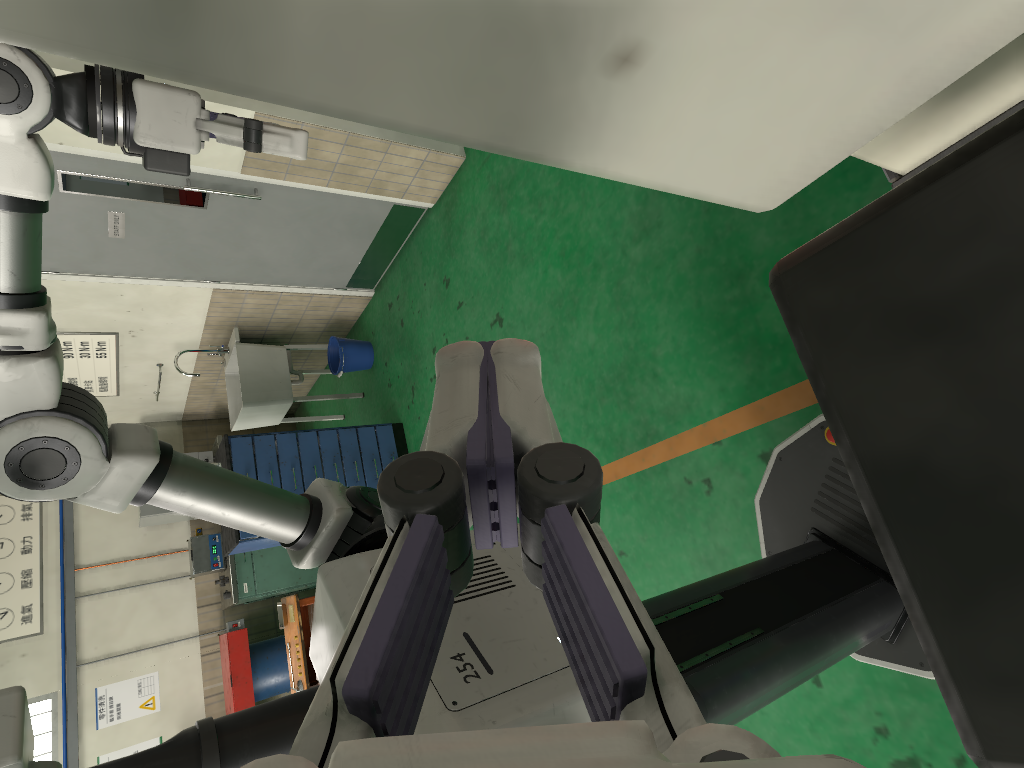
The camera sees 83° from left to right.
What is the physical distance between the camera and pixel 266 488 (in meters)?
0.70

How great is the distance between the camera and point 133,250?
3.16 m

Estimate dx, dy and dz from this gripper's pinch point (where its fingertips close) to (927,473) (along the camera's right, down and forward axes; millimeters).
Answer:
(112, 16, 14)

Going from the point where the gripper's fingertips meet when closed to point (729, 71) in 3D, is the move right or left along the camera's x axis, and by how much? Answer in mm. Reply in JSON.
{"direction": "right", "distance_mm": 43}

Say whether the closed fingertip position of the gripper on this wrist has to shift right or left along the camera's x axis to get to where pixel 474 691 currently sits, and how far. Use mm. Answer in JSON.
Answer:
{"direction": "left", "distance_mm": 29}

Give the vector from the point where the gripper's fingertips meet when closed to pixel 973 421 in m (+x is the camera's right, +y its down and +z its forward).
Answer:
(0.117, 0.002, 0.005)

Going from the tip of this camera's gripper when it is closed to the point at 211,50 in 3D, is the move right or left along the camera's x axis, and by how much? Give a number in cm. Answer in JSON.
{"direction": "left", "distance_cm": 3.4}

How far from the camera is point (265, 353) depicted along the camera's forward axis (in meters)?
4.16

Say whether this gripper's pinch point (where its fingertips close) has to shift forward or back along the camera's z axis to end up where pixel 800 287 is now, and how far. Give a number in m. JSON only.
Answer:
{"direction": "forward", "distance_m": 0.039}

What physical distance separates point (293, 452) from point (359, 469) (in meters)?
0.40

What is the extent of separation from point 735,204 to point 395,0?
0.10m

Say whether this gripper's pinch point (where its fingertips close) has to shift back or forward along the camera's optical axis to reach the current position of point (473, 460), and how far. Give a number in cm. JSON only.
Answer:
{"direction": "back", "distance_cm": 3.1}

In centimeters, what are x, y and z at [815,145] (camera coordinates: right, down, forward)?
(6.8, -5.4, 13.1)

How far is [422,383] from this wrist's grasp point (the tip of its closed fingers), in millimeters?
3514

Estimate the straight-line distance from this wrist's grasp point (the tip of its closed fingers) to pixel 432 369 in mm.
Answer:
3387

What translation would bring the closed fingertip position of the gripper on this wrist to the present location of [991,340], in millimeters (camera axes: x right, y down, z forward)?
(118, -17, 2)

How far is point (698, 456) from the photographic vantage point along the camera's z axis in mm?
1926

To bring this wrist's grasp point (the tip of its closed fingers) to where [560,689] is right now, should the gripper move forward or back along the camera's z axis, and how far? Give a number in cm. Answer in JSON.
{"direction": "forward", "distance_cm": 41.5}

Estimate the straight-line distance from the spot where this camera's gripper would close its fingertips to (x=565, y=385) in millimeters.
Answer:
2351

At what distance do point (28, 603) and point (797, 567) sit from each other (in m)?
5.60
